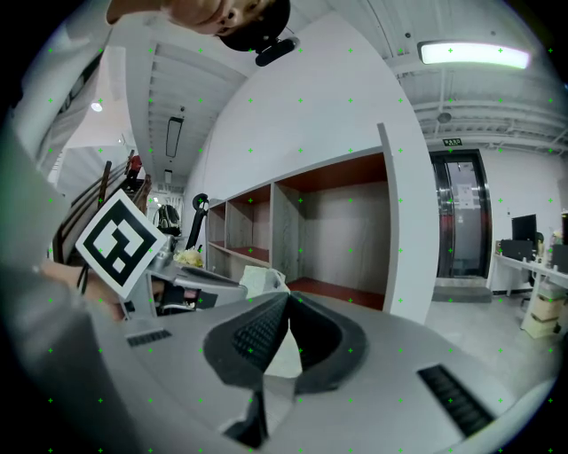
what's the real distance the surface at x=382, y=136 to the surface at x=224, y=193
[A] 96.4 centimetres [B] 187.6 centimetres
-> A
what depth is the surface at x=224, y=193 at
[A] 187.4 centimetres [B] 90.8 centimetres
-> B
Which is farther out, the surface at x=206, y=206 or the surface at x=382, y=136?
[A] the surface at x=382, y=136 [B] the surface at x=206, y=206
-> B
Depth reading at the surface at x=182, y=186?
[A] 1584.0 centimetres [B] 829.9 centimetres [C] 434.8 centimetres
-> C
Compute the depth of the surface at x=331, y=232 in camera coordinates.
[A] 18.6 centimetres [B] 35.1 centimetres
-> B
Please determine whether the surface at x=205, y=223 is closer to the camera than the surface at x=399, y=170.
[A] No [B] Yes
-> A
